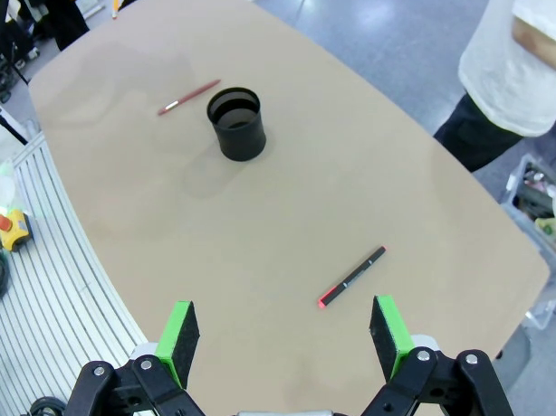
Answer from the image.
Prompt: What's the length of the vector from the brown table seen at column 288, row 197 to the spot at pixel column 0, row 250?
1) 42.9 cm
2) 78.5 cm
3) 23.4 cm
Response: 2)

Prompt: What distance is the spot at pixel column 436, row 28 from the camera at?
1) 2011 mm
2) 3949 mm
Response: 1)

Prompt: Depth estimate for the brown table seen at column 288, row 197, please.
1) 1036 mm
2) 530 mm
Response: 2)

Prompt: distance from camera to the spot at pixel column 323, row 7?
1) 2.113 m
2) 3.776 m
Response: 1)

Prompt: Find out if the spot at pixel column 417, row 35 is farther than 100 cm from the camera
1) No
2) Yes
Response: 2)

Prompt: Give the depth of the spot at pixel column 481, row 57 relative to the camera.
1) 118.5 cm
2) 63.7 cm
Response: 2)

